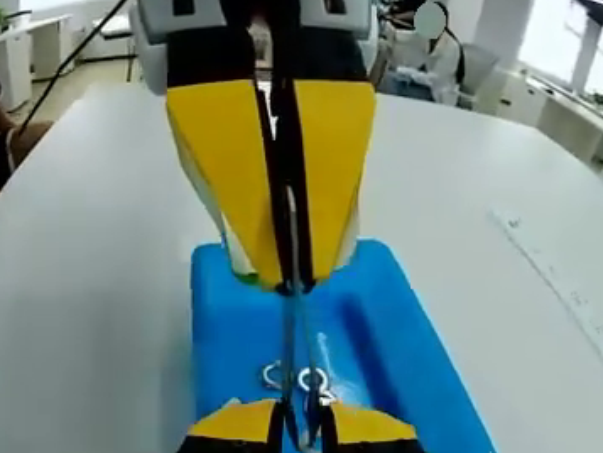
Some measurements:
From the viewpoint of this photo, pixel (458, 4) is 3.32 metres away.
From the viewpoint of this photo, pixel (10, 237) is 0.24 metres away.
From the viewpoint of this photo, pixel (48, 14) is 2.95 metres away.
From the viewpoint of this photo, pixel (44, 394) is 0.15 metres away.
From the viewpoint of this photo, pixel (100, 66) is 3.49 metres away.
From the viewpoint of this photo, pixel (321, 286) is 0.24 metres away.
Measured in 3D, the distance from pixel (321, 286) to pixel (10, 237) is 0.28 metres.
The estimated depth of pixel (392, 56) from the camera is 2.06 metres.
